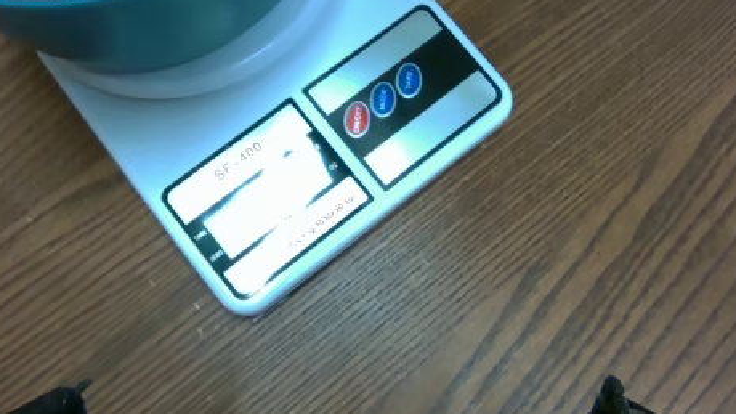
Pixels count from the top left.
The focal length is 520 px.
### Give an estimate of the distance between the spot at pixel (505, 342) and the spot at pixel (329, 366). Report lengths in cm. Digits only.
7.2

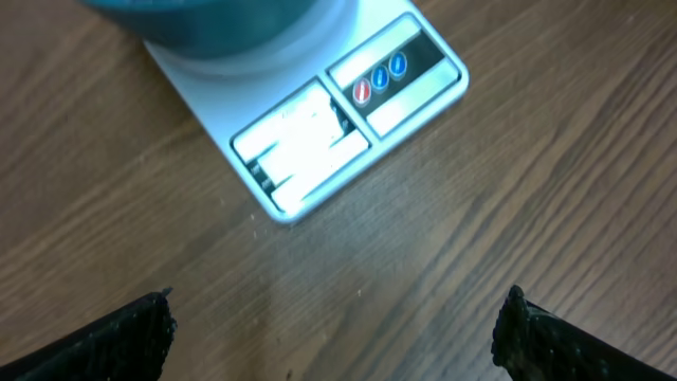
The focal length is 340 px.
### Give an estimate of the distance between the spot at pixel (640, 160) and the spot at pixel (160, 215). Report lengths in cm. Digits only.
30.3

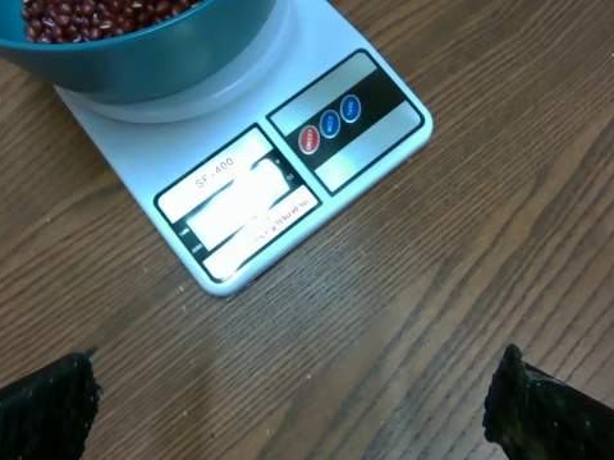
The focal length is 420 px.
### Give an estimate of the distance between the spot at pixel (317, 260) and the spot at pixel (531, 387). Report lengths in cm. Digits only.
14.5

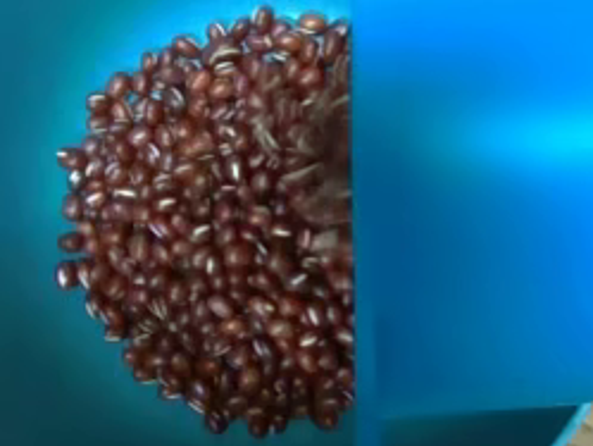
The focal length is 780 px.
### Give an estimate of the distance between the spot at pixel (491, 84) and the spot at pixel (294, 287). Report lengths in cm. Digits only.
12.9

